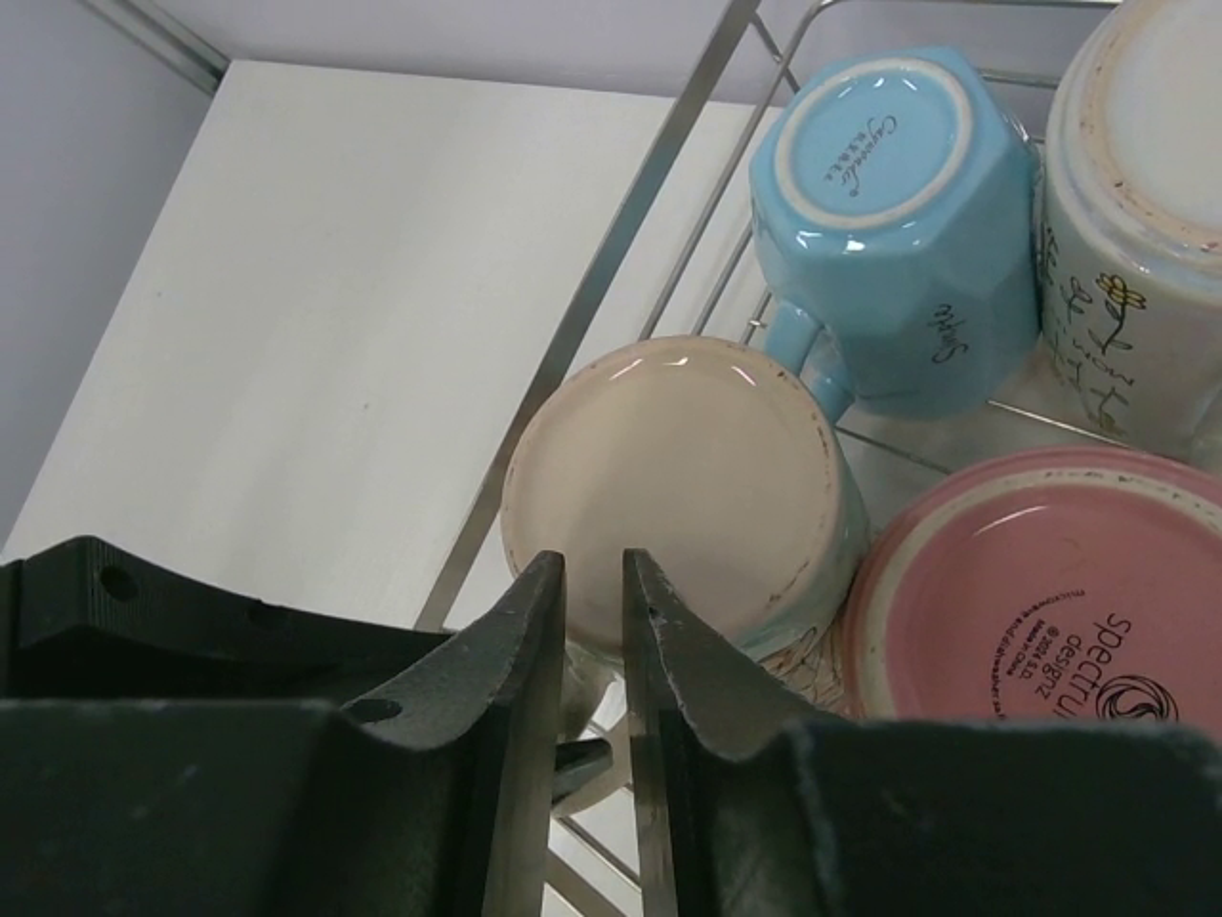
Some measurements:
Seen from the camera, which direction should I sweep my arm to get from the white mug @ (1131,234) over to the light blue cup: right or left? Left.
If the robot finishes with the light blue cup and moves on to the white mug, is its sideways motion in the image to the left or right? Right.
